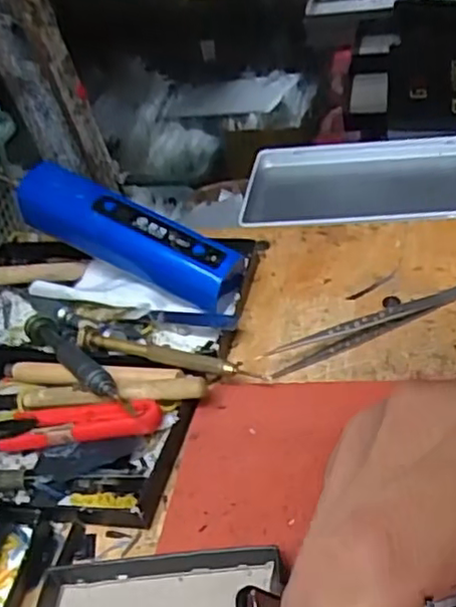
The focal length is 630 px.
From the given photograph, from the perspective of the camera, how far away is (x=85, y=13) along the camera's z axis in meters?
0.793

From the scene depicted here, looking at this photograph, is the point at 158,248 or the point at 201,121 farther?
the point at 201,121

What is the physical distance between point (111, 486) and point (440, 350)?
0.182m

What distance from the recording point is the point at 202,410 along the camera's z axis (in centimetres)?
32.8

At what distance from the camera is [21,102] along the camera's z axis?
1.304 ft

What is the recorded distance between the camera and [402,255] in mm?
396

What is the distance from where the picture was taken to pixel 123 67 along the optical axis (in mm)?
836

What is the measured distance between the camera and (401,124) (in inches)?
19.41

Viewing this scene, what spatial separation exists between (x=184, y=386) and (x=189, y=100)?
59.0 centimetres

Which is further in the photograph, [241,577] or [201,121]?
[201,121]

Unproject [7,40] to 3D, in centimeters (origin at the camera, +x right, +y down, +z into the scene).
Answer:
(-10.4, -12.4, 37.4)

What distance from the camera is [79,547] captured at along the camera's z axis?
11.30 inches

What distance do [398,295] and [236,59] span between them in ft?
1.759

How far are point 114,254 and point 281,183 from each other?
178 millimetres

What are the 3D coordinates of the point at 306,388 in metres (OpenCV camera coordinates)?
(0.041, 0.045, 0.325)

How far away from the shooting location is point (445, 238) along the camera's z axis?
15.71 inches

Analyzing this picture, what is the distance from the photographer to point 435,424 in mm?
131

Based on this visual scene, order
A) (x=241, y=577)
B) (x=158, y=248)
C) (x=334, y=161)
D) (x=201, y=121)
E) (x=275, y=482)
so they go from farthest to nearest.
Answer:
(x=201, y=121), (x=334, y=161), (x=158, y=248), (x=275, y=482), (x=241, y=577)

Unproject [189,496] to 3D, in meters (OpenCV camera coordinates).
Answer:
(-0.017, 0.090, 0.289)

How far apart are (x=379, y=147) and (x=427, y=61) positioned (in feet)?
0.281

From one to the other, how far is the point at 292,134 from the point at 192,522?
0.491 metres

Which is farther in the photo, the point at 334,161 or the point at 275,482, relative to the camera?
the point at 334,161

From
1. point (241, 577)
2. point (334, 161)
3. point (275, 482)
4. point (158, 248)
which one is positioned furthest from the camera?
point (334, 161)
